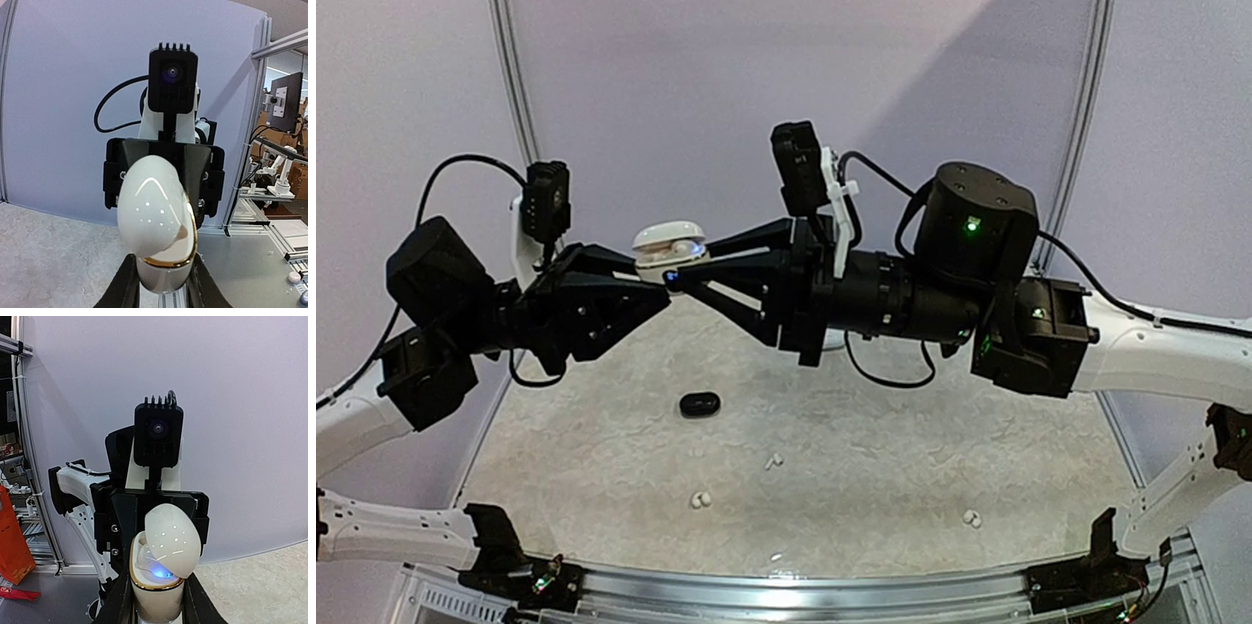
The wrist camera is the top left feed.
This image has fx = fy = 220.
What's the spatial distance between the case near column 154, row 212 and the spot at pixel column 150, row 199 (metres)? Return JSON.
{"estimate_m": 0.004}
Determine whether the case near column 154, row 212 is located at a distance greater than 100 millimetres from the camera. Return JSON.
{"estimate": false}
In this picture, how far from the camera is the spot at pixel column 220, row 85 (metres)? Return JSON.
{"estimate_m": 0.743}
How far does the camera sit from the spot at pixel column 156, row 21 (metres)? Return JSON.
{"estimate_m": 0.686}
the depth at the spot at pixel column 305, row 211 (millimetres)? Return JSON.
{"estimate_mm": 2769}
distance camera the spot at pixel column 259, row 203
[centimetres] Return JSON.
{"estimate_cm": 124.9}
